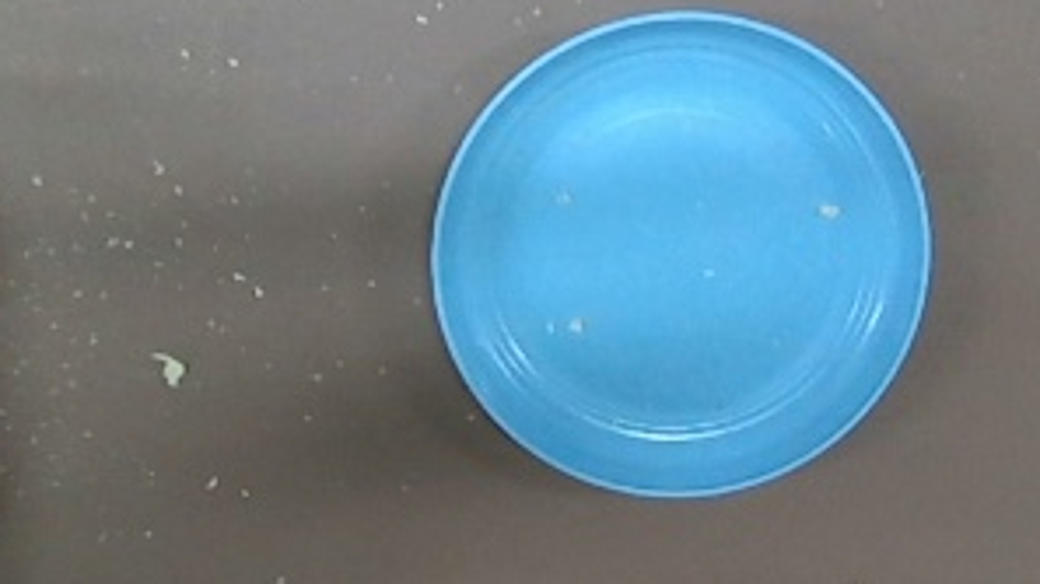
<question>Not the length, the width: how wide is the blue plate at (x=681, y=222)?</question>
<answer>19.9 cm.</answer>
